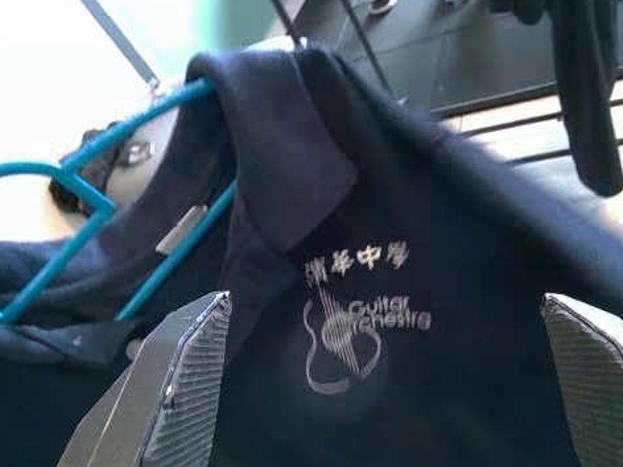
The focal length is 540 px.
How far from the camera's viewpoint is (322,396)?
0.258 meters

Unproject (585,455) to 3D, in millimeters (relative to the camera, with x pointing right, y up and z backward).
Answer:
(47, -38, -88)

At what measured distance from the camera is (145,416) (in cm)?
7.5

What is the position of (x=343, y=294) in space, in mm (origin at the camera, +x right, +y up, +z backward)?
(16, -29, -257)

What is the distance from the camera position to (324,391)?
0.258 meters

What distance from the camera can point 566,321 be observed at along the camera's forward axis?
9.6cm

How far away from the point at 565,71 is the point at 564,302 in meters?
0.727

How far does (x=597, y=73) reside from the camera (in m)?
0.697

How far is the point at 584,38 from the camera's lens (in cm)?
68.0

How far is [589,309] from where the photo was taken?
95 millimetres

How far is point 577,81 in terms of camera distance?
0.725m

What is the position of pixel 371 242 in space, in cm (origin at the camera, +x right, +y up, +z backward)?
(2.8, -0.4, -24.9)

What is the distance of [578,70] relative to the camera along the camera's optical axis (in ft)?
2.348
